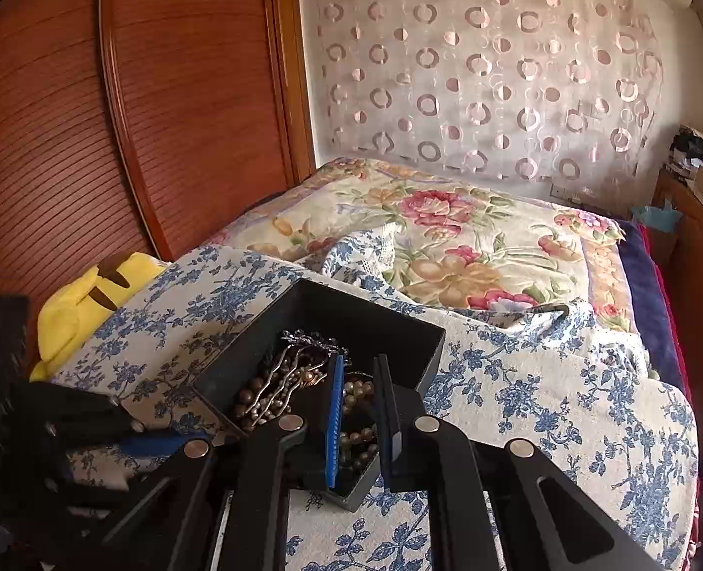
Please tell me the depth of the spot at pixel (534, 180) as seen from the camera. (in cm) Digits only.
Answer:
161.6
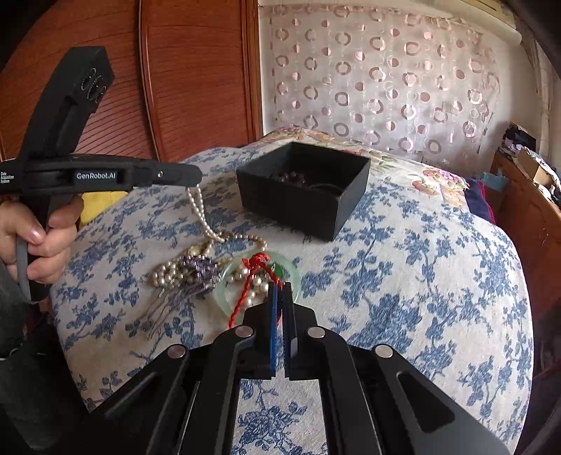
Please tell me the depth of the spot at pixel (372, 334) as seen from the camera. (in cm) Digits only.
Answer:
14.8
